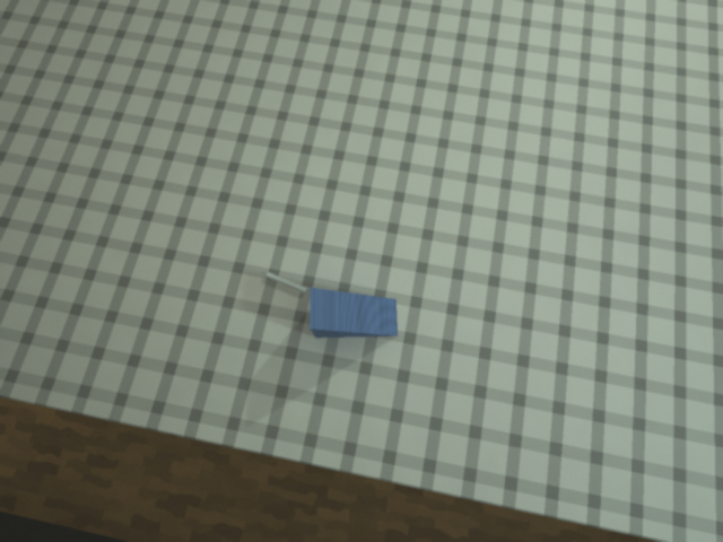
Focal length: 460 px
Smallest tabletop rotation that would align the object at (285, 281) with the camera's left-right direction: 23°
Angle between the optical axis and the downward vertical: 17°
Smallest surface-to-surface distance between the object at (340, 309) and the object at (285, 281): 15 millimetres
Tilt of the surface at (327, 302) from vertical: 56°
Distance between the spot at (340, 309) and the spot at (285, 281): 83 millimetres
